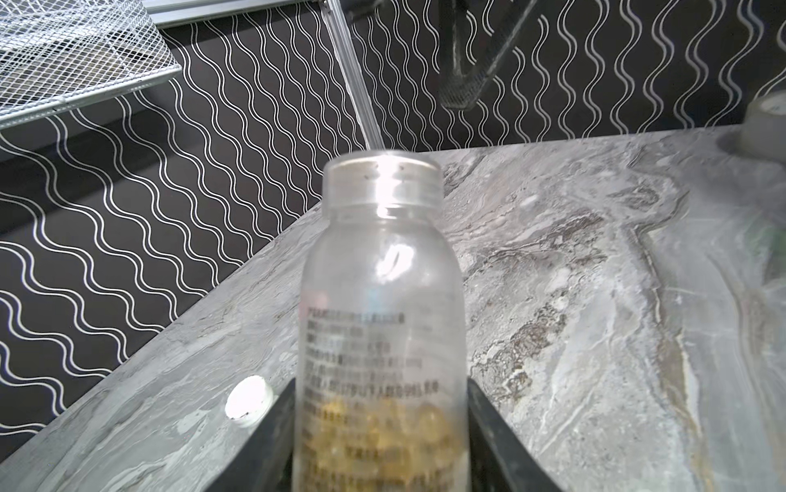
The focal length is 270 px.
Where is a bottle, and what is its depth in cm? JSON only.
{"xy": [380, 407], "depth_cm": 6.2}
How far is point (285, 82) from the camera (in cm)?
63.4
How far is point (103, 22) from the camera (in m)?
0.34
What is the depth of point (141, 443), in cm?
29.5
